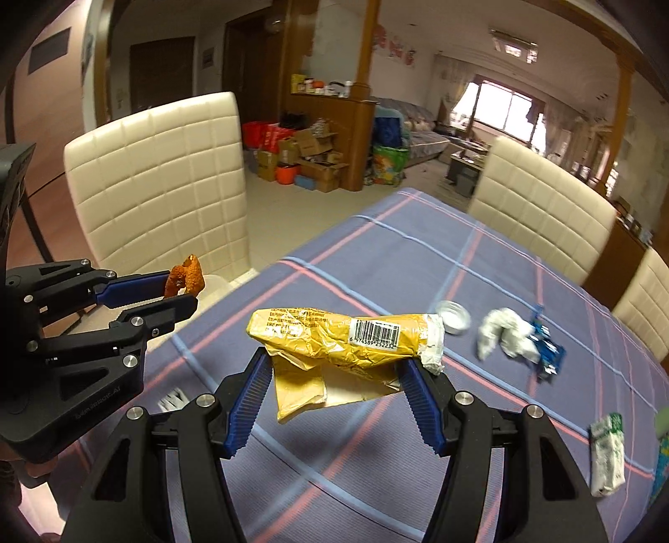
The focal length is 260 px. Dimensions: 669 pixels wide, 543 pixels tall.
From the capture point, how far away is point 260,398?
93 mm

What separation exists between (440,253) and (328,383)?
316 mm

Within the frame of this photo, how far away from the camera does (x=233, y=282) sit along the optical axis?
2.282 ft

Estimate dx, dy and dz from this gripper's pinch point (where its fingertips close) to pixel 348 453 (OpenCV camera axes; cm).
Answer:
(1.0, 9.2, 3.5)

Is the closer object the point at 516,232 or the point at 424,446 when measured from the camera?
the point at 424,446

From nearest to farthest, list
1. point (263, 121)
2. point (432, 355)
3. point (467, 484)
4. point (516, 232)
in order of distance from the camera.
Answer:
point (467, 484)
point (432, 355)
point (516, 232)
point (263, 121)

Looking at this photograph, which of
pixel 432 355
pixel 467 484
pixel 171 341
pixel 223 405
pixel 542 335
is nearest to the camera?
pixel 467 484

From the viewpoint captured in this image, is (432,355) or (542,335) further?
(542,335)

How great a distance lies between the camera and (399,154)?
7.553 ft

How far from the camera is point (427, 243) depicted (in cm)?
38.0

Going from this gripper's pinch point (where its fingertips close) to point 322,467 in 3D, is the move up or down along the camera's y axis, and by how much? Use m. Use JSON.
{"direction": "down", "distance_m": 0.098}

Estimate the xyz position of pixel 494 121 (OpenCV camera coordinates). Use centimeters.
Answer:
(338.0, -344.2, 383.1)

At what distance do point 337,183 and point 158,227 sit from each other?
6.629 ft

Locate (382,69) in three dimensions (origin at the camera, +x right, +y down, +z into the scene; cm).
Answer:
(71.9, -320.4, 278.2)

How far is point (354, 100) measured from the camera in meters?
1.733

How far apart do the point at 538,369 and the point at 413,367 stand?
0.849 feet

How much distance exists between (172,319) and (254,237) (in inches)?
62.88

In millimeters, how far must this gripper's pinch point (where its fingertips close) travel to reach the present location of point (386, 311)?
153

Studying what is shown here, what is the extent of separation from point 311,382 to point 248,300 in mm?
176

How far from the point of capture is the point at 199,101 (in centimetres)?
37.4

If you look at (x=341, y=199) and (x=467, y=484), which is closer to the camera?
(x=467, y=484)

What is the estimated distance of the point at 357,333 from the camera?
10.2 cm

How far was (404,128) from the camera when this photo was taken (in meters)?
2.382

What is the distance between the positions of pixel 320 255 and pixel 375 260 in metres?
0.071

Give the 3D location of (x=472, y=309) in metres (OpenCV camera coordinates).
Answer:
(0.172, 0.032, 0.287)

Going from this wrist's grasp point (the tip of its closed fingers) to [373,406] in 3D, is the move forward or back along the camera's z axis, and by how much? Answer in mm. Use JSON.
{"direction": "forward", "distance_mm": 66}

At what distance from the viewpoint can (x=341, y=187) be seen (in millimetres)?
2306
